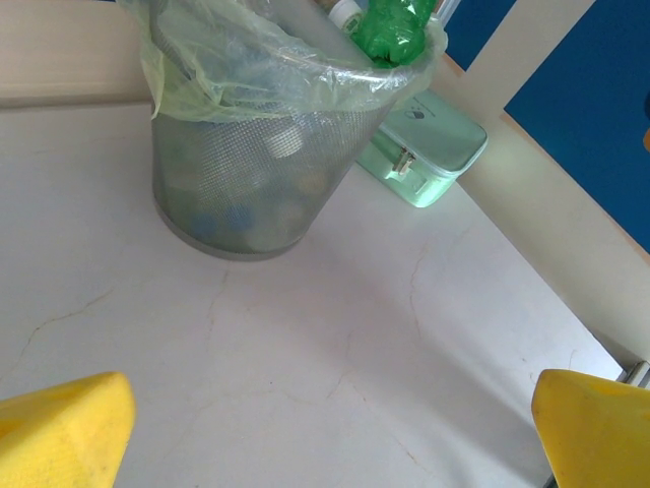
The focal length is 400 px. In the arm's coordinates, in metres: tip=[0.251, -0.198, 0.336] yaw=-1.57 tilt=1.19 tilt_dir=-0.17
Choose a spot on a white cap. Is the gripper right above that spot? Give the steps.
White cap: pixel (346, 14)
Spot straight below the gripper: below the picture
Gap right in the picture ≈ 0.033 m
Gap up in the picture ≈ 0.361 m
Picture right, in the arm's axes = (cos(yaw), sin(yaw)) = (cos(-1.57), sin(-1.57)) = (0.001, -1.000)
Picture up, in the arm's axes = (-sin(yaw), cos(yaw)) = (1.000, 0.001)
Move = gap right · picture right + gap up · picture up = 0.033 · (0.001, -1.000) + 0.361 · (1.000, 0.001) = (0.361, -0.033) m
Target = tip + move = (0.251, -0.198) + (0.361, -0.033) = (0.612, -0.231) m
Length of the move = √(0.361² + (-0.033)²) = 0.363 m
Lined up (within 0.02 m)? 0.363 ≥ 0.02, so no
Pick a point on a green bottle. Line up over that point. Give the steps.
Green bottle: pixel (391, 35)
Spot straight below the gripper: below the picture
Gap right in the picture ≈ 0.072 m
Gap up in the picture ≈ 0.333 m
Picture right, in the arm's axes = (cos(yaw), sin(yaw)) = (cos(-1.57), sin(-1.57)) = (0.001, -1.000)
Picture up, in the arm's axes = (-sin(yaw), cos(yaw)) = (1.000, 0.001)
Move = gap right · picture right + gap up · picture up = 0.072 · (0.001, -1.000) + 0.333 · (1.000, 0.001) = (0.333, -0.072) m
Target = tip + move = (0.251, -0.198) + (0.333, -0.072) = (0.584, -0.270) m
Length of the move = √(0.333² + (-0.072)²) = 0.341 m
Lined up to begin with (within 0.02 m)? 0.341 ≥ 0.02, so no
